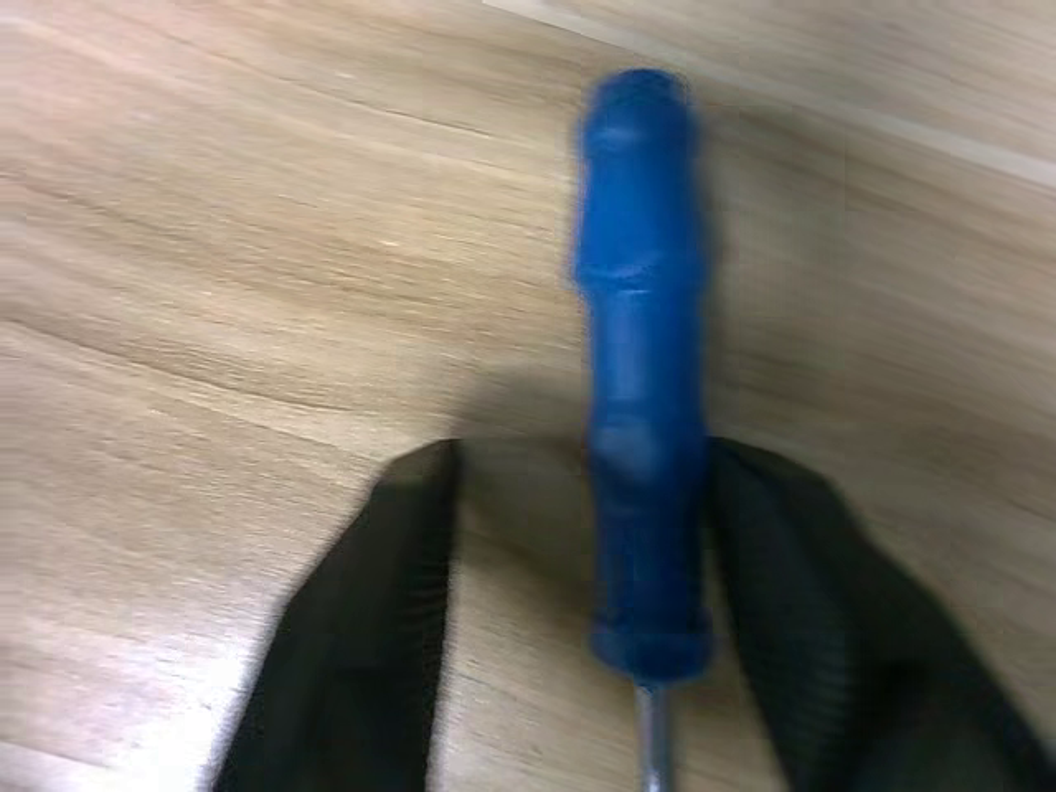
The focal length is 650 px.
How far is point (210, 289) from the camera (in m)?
0.105
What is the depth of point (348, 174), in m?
0.106
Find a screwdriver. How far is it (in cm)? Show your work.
Pixel: (644, 411)
Endpoints: (586, 431), (703, 429)
Apparent span = √((703 − 586)² + (431 − 429)²) = 117 px
True span ≈ 1.7 cm
Depth = focal length × true span / apparent span = 650 × 1.7 / 117 = 9.4 cm
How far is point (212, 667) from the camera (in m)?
0.101
